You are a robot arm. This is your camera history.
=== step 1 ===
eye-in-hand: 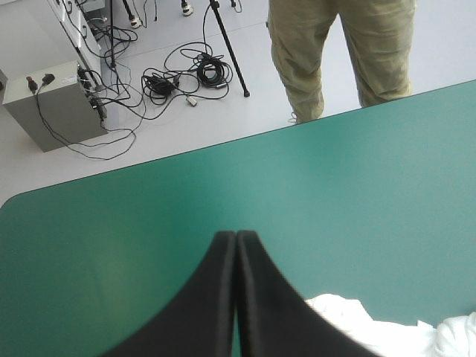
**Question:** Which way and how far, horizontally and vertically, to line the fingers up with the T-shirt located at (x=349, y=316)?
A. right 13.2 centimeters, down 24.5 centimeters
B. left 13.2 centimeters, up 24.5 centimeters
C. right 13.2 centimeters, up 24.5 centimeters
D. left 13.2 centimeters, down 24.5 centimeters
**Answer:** A.

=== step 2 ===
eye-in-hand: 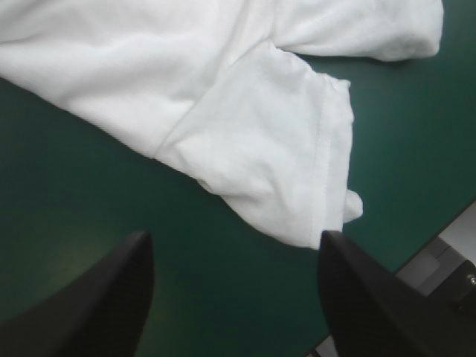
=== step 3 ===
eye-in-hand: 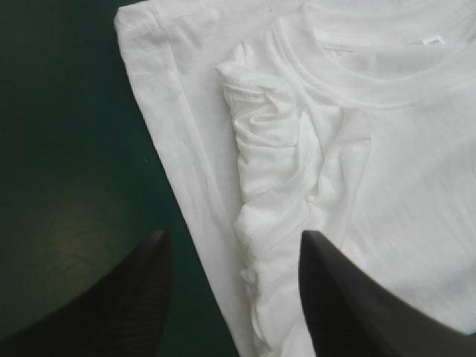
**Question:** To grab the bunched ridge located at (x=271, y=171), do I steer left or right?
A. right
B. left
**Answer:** A.

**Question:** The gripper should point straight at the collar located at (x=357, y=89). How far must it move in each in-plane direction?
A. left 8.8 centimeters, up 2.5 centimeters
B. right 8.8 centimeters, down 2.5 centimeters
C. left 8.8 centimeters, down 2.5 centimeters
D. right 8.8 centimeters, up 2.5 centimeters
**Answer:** D.

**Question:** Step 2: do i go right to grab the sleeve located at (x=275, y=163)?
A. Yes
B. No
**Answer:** A.

